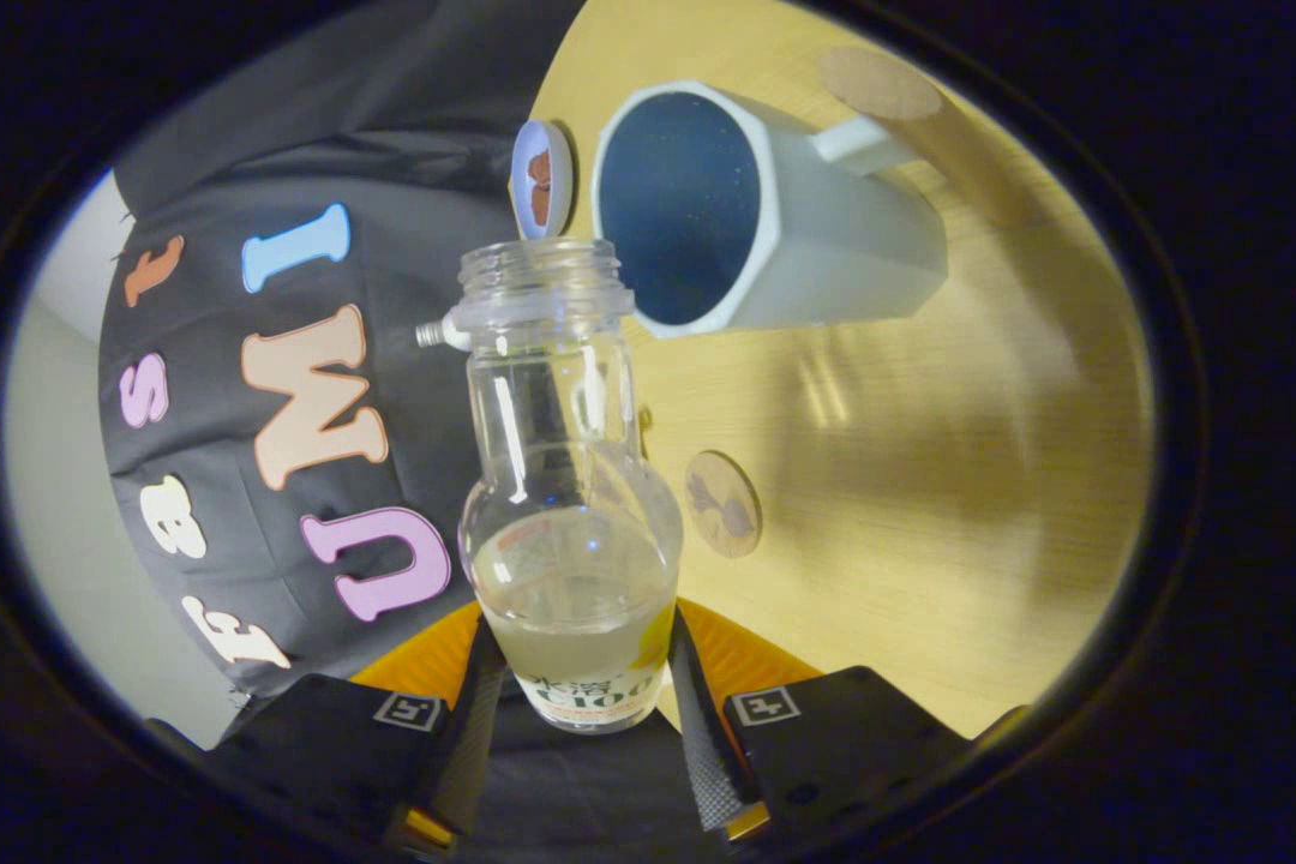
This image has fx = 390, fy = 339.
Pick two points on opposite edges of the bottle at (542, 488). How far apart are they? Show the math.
Actual size: about 5.0 cm
Edges: (469, 496), (660, 477)
Size in pixels = sqrt((660 - 469)^2 + (496 - 477)^2) = 192 px
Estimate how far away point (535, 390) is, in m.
0.084
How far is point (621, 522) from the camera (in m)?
0.094
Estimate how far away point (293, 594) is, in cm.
65.8
